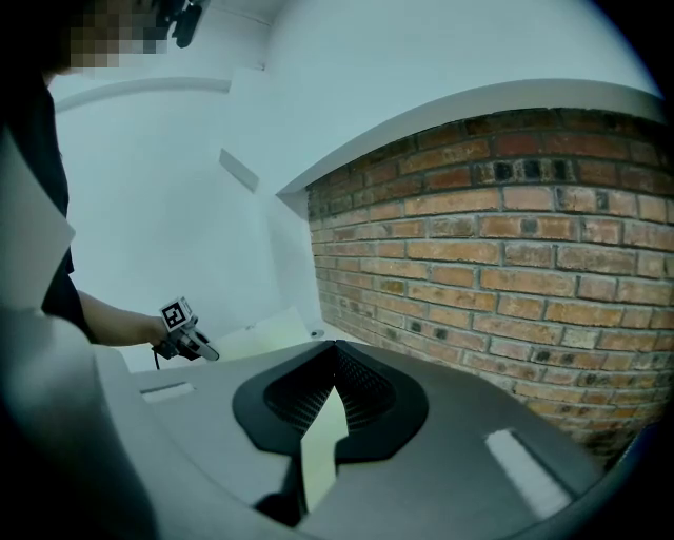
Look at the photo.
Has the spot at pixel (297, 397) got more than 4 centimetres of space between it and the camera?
yes
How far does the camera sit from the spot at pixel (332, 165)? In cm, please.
approx. 44.2 centimetres
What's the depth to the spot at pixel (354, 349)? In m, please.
approx. 0.092 metres
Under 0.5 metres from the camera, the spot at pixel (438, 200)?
yes
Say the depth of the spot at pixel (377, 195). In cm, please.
approx. 45.9 centimetres
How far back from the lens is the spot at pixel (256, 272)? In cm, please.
approx. 70.3 centimetres
